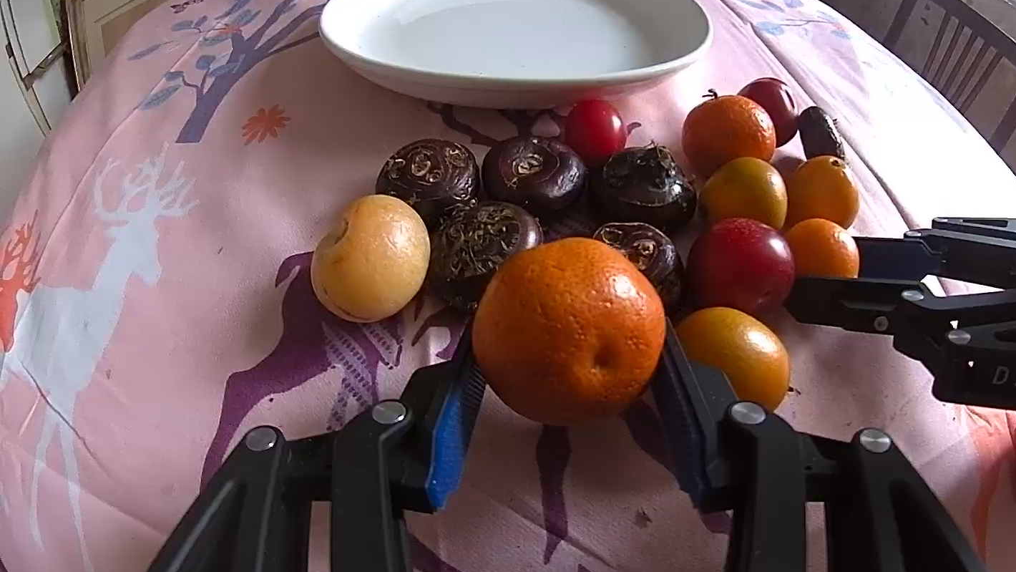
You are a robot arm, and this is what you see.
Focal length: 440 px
**Which is more close to camera, the dimpled round orange mandarin or the wide white ceramic plate? Format: JSON**
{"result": "dimpled round orange mandarin"}

**The dimpled round orange mandarin less wide than 1.8 cm? Format: JSON**
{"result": false}

